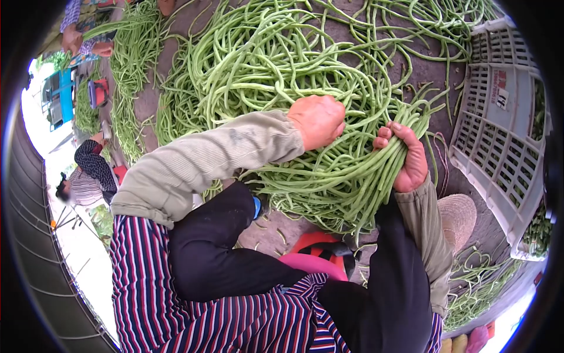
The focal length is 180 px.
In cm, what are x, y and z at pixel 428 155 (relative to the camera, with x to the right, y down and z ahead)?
(36.8, -5.6, 34.6)

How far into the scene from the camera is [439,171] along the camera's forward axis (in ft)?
1.159

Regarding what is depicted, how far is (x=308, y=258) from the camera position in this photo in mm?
456

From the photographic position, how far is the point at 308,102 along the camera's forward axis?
24.8 cm

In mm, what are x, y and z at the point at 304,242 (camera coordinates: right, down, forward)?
(72, 222, 591)

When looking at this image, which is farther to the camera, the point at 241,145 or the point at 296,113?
the point at 296,113

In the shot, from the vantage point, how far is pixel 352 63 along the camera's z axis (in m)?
0.323

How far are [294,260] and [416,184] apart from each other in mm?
373

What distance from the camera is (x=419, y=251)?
209 millimetres

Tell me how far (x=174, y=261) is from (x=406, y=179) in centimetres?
33.4

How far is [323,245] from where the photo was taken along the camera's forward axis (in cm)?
52.0

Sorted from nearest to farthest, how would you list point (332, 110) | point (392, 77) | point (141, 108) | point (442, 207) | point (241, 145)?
1. point (241, 145)
2. point (332, 110)
3. point (392, 77)
4. point (442, 207)
5. point (141, 108)

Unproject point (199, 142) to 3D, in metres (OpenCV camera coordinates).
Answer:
(-0.095, -0.039, 0.189)

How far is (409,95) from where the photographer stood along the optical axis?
1.025ft

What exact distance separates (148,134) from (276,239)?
80.6cm

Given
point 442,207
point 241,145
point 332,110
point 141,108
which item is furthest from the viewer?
point 141,108

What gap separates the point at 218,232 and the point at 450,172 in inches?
22.43

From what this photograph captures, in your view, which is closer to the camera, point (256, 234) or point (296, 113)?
point (296, 113)

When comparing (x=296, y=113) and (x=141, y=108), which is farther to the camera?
(x=141, y=108)

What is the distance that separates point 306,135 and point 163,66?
700 millimetres

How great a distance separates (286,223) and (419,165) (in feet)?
1.642

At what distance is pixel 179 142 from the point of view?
0.187m

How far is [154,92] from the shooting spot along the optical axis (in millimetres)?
571
